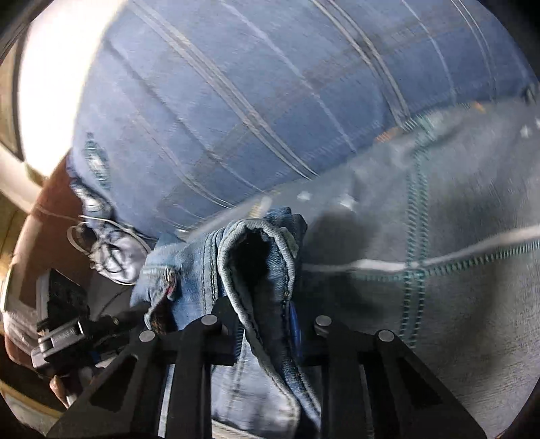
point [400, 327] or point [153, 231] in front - Point [400, 327]
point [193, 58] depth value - 18.1 centimetres
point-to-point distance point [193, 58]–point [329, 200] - 23.6 centimetres
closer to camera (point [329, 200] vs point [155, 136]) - Point [329, 200]
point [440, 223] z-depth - 11.1 centimetres
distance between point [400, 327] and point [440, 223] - 7.9 centimetres
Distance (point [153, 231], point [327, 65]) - 49.6 centimetres
